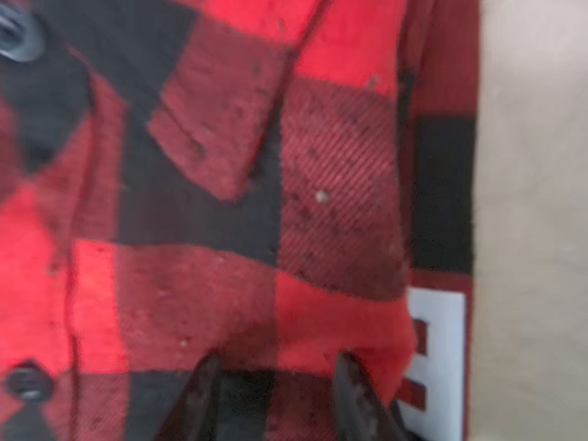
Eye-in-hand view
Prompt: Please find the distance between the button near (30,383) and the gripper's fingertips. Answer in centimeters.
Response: 7.7 cm.

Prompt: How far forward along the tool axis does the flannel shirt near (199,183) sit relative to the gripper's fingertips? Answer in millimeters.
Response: 25 mm.

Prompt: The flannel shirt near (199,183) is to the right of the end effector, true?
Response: No.

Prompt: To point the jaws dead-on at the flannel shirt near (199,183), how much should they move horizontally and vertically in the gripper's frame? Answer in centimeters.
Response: Left by 1.9 cm, up by 3.9 cm.

